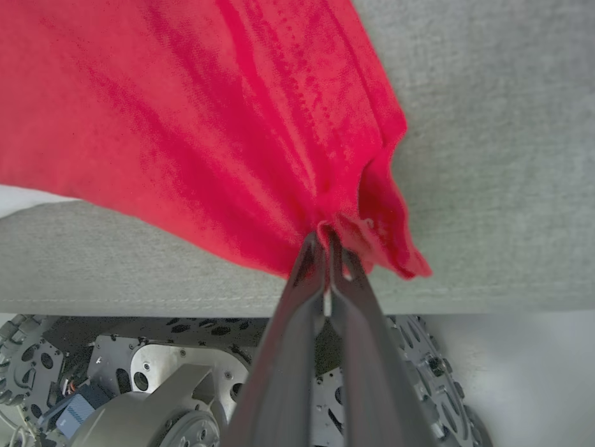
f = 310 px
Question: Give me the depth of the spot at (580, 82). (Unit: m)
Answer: 0.074

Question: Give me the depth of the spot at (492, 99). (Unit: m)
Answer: 0.082

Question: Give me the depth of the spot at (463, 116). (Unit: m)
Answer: 0.085

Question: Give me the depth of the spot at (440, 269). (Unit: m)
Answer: 0.105

